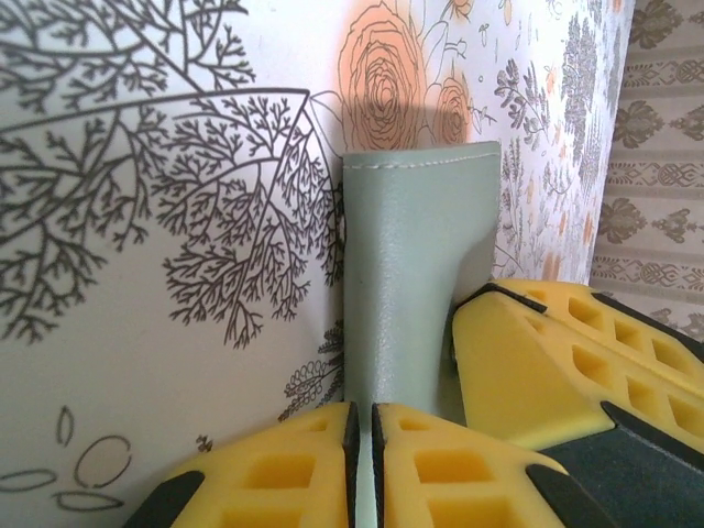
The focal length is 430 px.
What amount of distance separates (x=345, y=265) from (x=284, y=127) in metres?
0.03

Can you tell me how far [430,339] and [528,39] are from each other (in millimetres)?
158

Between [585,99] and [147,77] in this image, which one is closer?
[147,77]

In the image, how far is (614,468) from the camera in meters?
0.09

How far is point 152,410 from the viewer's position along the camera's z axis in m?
0.06

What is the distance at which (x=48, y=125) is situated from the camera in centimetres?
4.7

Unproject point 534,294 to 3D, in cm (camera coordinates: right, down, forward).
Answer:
(4.8, 0.8, 11.5)

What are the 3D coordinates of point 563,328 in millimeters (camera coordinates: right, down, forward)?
(51, 16, 105)

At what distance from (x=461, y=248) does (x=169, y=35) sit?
0.269 feet

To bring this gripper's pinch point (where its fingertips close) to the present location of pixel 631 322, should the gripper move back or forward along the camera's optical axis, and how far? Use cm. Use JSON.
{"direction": "forward", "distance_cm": 2.4}

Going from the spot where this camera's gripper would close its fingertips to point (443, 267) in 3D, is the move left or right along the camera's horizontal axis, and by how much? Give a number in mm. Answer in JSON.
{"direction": "right", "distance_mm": 20}

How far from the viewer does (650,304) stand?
0.61 meters

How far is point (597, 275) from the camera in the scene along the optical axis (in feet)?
2.11

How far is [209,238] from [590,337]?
9.3 cm

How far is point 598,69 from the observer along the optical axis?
0.39 meters

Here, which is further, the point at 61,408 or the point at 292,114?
the point at 292,114

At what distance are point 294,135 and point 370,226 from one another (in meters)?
0.02

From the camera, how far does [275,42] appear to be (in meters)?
0.07

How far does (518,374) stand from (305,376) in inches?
1.93

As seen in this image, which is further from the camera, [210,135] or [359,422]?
[359,422]

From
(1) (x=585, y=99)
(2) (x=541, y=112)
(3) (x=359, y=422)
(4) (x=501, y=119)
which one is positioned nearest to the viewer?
(3) (x=359, y=422)

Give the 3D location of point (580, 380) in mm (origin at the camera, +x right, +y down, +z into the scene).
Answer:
(49, 25, 92)

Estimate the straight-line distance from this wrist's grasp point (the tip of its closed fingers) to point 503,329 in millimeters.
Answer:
40

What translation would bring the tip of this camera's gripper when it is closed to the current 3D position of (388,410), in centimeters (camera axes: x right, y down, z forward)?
(0.5, -0.6, -1.0)

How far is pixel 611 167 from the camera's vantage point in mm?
634

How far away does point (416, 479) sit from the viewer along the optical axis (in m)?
0.06

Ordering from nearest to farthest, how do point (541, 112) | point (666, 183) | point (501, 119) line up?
point (501, 119), point (541, 112), point (666, 183)
